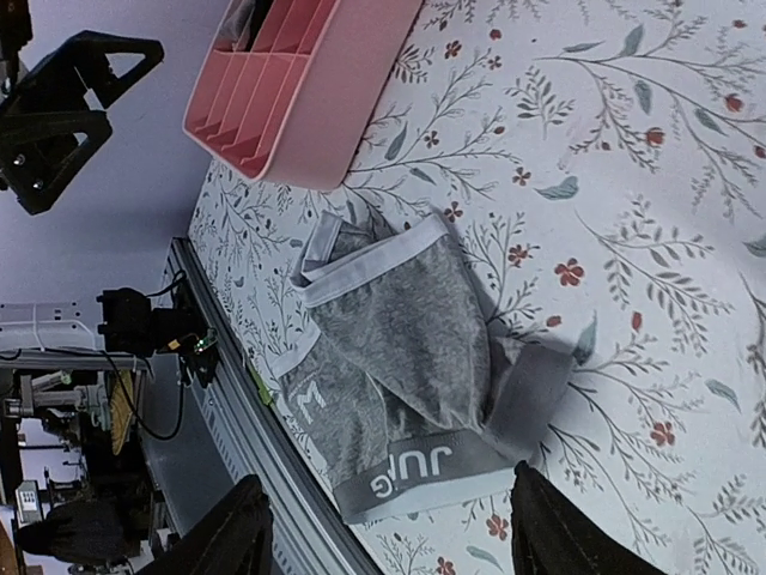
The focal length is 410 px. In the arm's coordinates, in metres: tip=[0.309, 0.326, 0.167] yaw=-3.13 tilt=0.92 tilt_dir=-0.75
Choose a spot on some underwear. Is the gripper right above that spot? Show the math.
Underwear: at (413, 347)
Spot straight below the gripper: (582, 402)
Error right in the image ≈ -0.103 m
Error up in the image ≈ 0.035 m
Image right, in the arm's axes = (cos(yaw), sin(yaw)) = (cos(-3.13), sin(-3.13)) = (-1.000, -0.012)
Image up, in the arm's axes = (-sin(yaw), cos(yaw)) = (0.012, -1.000)
Move = error right × image right + error up × image up = -0.103 × (-1.000, -0.012) + 0.035 × (0.012, -1.000) = (0.103, -0.034) m
New position = tip + move = (0.309, 0.326) + (0.103, -0.034) = (0.412, 0.292) m
Distance to move = √(0.103² + (-0.034)²) = 0.108 m
Lined up (within 0.02 m)? 0.108 ≥ 0.02, so no
